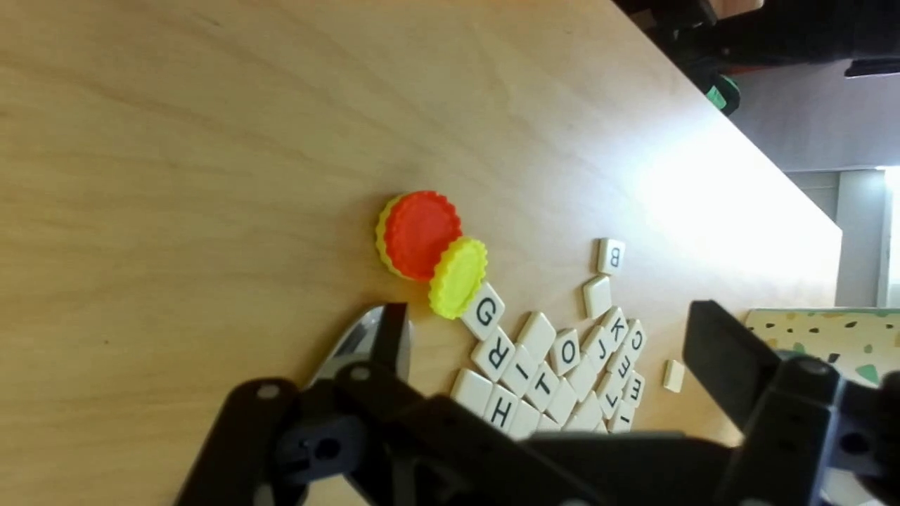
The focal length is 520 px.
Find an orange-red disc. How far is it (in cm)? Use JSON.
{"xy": [424, 232], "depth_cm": 17.8}
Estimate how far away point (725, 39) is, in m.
0.814
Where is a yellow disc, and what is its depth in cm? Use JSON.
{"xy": [458, 278], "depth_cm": 18.6}
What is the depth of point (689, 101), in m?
0.335
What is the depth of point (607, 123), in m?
0.272
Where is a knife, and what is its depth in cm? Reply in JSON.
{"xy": [355, 336], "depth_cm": 17.1}
